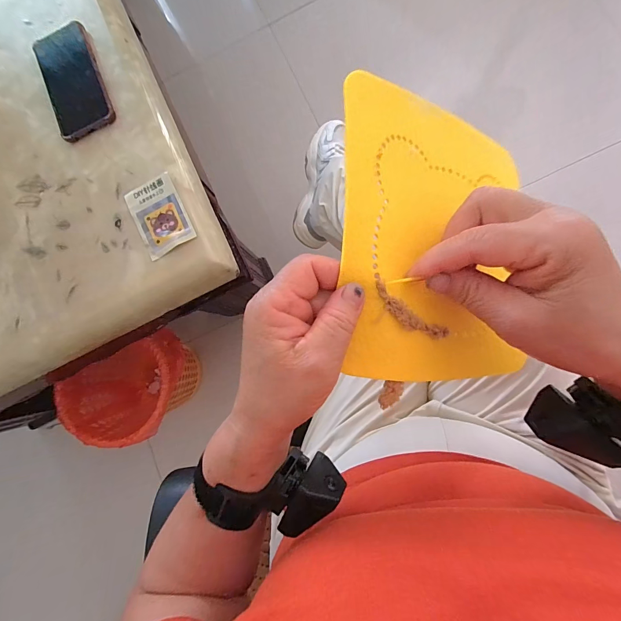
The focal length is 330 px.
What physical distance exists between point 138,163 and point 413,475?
18.87 inches

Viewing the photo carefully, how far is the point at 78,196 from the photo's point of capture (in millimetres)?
433

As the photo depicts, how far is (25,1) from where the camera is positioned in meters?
0.487

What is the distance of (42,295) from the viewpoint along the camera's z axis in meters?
0.423

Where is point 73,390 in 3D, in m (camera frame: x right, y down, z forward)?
(-0.525, 0.178, 0.724)

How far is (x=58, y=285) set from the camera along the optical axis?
1.372 feet

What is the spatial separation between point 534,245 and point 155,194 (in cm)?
41.8

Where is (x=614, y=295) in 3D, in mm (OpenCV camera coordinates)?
(139, -7, 150)

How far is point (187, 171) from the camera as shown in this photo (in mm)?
440

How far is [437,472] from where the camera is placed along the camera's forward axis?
0.265 m

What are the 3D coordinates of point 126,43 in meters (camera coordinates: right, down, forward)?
(-0.260, -0.377, 0.461)

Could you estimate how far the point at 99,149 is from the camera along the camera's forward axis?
1.430ft

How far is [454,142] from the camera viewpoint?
237 mm

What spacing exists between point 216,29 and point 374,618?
2.038 metres

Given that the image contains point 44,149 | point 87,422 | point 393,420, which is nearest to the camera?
point 393,420

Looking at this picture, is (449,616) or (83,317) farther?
(83,317)

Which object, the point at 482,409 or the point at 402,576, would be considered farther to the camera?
the point at 482,409

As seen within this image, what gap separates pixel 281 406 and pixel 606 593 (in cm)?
16.7

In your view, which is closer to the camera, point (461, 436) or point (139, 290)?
point (461, 436)

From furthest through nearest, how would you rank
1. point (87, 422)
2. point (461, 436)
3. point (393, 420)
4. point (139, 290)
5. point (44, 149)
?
1. point (87, 422)
2. point (44, 149)
3. point (139, 290)
4. point (393, 420)
5. point (461, 436)

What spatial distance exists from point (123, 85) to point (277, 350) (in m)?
0.488

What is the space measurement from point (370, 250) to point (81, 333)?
0.412 m

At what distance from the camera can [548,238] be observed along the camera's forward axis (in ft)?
0.486
